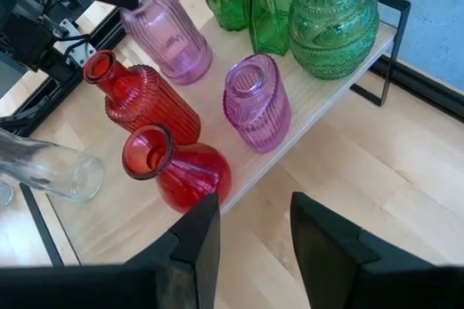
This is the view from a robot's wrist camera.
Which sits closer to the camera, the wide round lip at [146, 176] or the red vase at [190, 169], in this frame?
the wide round lip
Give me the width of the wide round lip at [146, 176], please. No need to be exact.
4 centimeters
